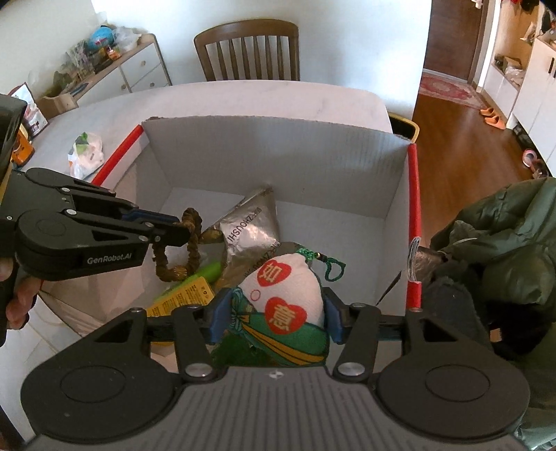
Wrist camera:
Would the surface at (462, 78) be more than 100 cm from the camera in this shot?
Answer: yes
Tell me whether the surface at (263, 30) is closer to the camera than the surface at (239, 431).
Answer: no
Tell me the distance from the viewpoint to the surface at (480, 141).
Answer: around 141 cm
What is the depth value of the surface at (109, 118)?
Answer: around 51 cm
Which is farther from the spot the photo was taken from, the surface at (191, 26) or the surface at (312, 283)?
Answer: the surface at (191, 26)
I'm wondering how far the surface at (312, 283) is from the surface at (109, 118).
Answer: around 66 cm
